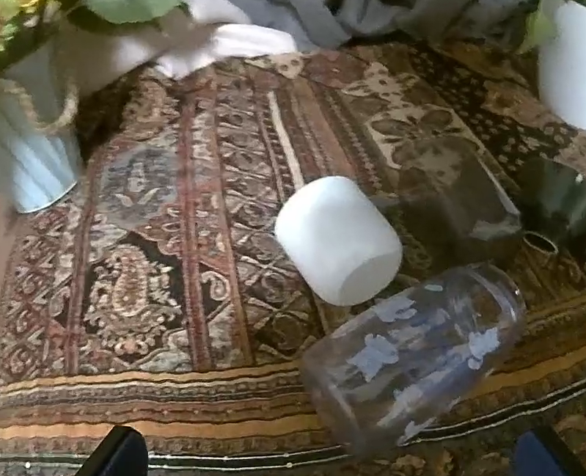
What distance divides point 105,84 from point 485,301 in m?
0.477

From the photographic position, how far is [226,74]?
53.8cm

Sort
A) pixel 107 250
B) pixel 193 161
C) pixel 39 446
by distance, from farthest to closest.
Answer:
pixel 193 161 > pixel 107 250 > pixel 39 446

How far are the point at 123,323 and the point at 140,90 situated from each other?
13.34 inches

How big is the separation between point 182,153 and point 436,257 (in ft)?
0.901

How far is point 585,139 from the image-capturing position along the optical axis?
0.392m

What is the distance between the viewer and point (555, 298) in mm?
283

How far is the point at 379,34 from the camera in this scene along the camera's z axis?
1.686 ft

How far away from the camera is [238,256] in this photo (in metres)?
0.344

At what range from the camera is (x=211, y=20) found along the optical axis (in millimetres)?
490

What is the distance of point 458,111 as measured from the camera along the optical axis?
456 mm

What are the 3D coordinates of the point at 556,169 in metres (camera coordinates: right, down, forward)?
(0.189, -0.056, 0.286)

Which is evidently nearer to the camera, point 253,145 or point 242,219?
point 242,219

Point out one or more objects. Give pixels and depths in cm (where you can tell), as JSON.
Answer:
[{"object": "pale pot", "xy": [28, 149], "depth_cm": 37.5}, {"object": "dark green cup", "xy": [560, 204], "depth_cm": 28.5}, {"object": "white cup", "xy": [338, 240], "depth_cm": 26.9}, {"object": "clear square glass", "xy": [458, 204]}]

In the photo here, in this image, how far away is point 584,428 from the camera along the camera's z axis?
0.216 m

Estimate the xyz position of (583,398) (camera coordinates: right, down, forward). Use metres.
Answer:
(0.184, 0.097, 0.229)

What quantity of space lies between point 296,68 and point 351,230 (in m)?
0.308

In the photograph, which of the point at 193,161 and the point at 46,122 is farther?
the point at 193,161
